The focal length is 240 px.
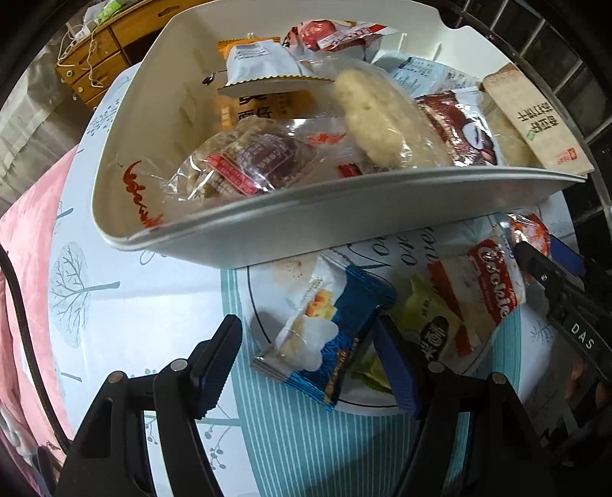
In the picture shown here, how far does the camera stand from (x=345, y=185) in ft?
0.184

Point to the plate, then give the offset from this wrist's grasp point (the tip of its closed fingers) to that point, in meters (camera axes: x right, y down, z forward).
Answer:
[264, 306], offset (-0.024, -0.007, 0.006)

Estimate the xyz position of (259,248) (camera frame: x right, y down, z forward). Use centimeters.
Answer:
(-1.9, -0.5, 10.1)

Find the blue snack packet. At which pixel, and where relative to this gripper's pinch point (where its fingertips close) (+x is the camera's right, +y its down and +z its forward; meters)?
[325,337], offset (0.011, 0.004, -0.018)

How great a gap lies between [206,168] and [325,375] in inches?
4.18

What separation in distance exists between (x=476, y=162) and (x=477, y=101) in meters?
0.047

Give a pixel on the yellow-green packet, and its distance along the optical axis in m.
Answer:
(432, 324), 0.120 m

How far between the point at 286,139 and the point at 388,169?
0.177 feet

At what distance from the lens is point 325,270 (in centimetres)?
13.3

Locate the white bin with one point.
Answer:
[344, 214]

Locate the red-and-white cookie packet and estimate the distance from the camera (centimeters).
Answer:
(485, 283), 12.4 centimeters

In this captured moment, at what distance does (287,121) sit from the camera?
0.111m

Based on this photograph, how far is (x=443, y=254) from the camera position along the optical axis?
0.144m

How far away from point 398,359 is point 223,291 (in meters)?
0.105

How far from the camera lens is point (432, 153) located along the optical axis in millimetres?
98

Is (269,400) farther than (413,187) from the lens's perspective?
Yes

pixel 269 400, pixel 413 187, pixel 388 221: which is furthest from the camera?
pixel 269 400

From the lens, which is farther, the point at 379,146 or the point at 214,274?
the point at 214,274

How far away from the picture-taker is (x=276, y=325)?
0.135 meters

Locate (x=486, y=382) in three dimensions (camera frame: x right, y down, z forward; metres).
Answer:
(0.070, 0.048, 0.062)

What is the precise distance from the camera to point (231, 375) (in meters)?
0.127

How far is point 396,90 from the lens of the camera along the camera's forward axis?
10.6 centimetres
